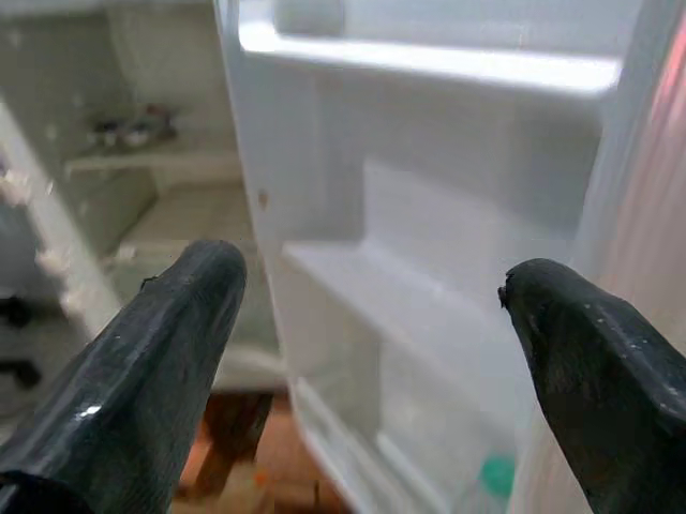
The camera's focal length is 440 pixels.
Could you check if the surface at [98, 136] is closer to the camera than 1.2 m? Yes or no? Yes.
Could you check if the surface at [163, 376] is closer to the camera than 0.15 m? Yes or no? Yes.
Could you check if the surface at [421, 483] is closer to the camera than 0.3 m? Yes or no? No.
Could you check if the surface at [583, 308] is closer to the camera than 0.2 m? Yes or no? Yes.
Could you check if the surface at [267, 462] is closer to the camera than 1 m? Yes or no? Yes.
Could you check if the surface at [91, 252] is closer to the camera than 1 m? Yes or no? Yes.
